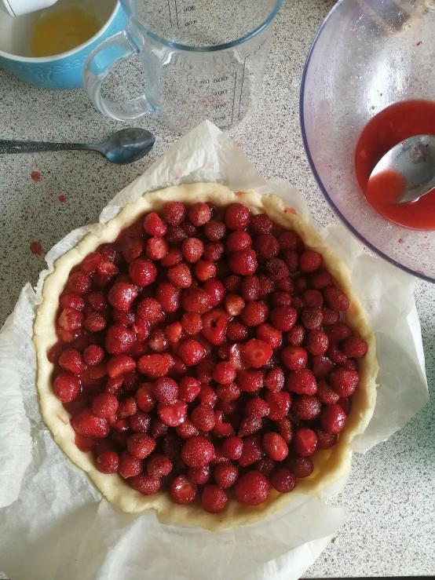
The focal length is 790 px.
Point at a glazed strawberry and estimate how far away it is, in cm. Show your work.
Location: (89, 424)
Edge pixels: (71, 419), (108, 430)
Size in the image = √((108 − 71)² + (430 − 419)²) = 39 px
Physical size ≈ 2.9 cm
Depth = focal length × physical size / size in the image = 790 × 2.9 / 39 = 58.7 cm
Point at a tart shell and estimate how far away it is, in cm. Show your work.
Location: (162, 499)
Edge pixels: (106, 224), (299, 497)
Size in the image = √((299 − 106)² + (497 − 224)²) = 334 px
Physical size ≈ 25.0 cm
Depth = focal length × physical size / size in the image = 790 × 25.0 / 334 = 59.1 cm
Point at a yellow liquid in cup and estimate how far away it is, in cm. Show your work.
Location: (63, 31)
Edge pixels: (30, 45), (96, 17)
Size in the image = √((96 − 30)² + (45 − 17)²) = 72 px
Physical size ≈ 5.8 cm
Depth = focal length × physical size / size in the image = 790 × 5.8 / 72 = 63.6 cm
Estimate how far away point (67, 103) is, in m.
0.653
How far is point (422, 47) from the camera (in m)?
0.603
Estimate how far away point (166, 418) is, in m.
0.577
